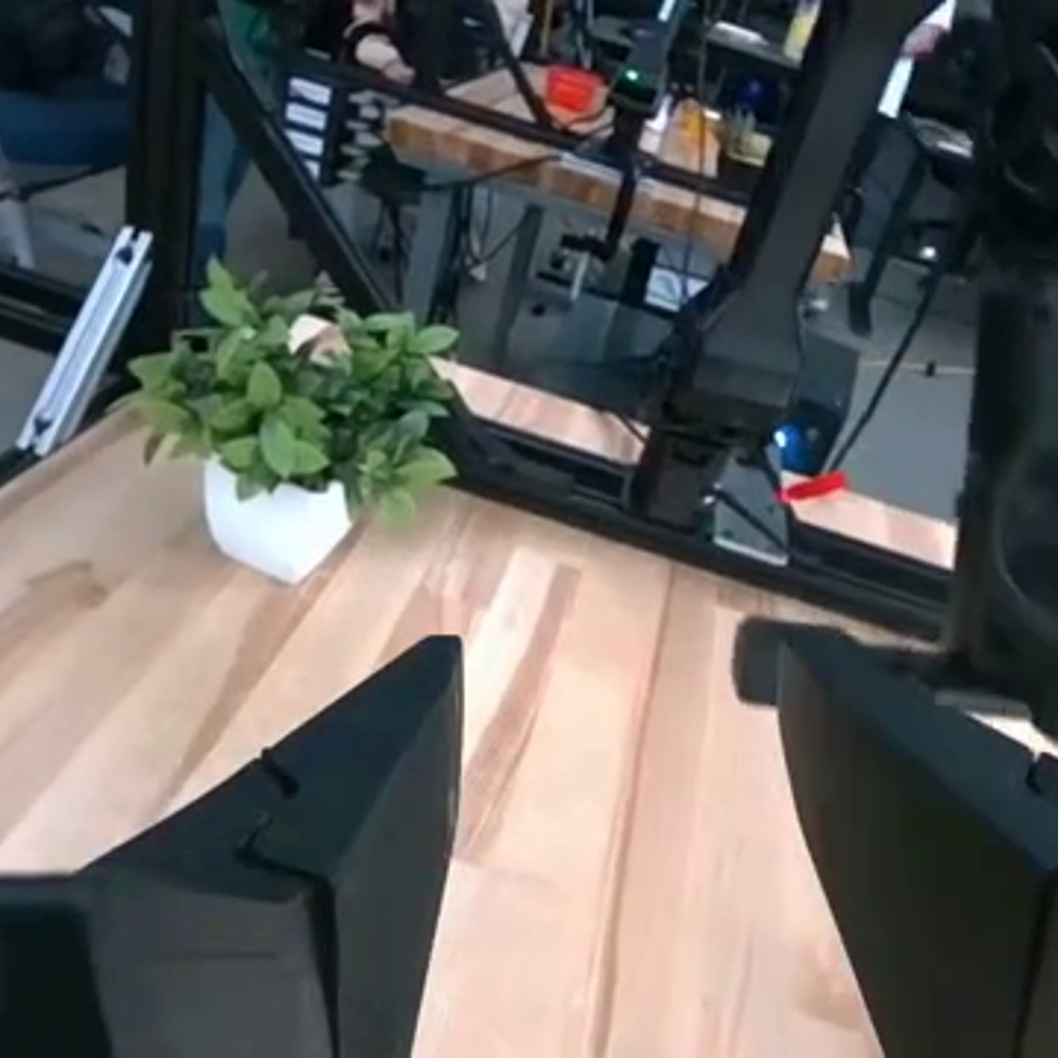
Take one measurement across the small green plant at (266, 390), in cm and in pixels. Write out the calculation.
Real size ≈ 15.3 cm
Opposite edges: (142, 356), (428, 434)
Size in the image = sqrt((428 - 142)^2 + (434 - 356)^2) = 296 px
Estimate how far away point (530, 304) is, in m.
2.855
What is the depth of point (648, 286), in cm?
308.6
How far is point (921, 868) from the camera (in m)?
0.075
